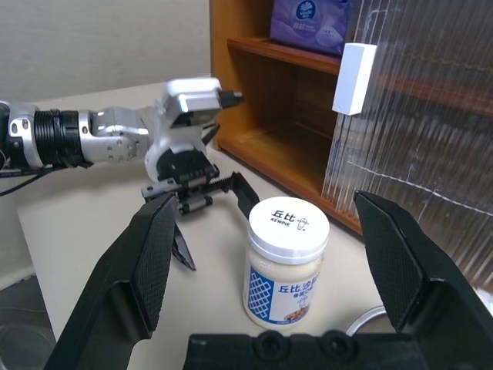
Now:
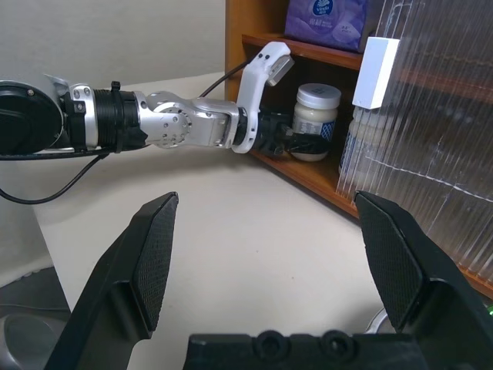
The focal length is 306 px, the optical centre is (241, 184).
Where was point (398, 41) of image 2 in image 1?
[375, 47]
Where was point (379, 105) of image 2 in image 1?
[359, 111]
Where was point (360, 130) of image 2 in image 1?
[342, 134]
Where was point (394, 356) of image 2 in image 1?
on the gripper
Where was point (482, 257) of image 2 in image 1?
[462, 263]
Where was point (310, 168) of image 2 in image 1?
[295, 172]
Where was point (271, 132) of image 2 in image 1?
moved
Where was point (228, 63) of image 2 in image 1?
[214, 68]
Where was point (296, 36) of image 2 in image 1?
[281, 40]
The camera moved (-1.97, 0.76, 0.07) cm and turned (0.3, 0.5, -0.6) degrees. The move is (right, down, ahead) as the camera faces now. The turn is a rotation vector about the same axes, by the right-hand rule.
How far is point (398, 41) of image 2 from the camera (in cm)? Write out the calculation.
In image 1: (375, 47)
Lens distortion: small
With the camera's turn undone = (375, 47) rotated by (-0.3, -0.5, 0.6) degrees = (373, 51)
Disparity in x = 373 - 398 = -25 px
Pixels from centre = 373 - 241 = 132 px
Depth = (focal length · move right - pixels from centre · move ahead) / disparity = (306 · (-1.97) - 132 · 0.07) / (-25) = (-602.82 - 9.24) / (-25) = -612.06 / (-25) = 24.5 cm
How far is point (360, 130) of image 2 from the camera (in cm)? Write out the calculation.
In image 1: (342, 134)
Lens distortion: small
With the camera's turn undone = (342, 134) rotated by (-0.3, -0.5, 0.6) degrees = (339, 137)
Disparity in x = 339 - 360 = -21 px
Pixels from centre = 339 - 241 = 98 px
Depth = (focal length · move right - pixels from centre · move ahead) / disparity = (306 · (-1.97) - 98 · 0.07) / (-21) = (-602.82 - 6.86) / (-21) = -609.68 / (-21) = 29.0 cm
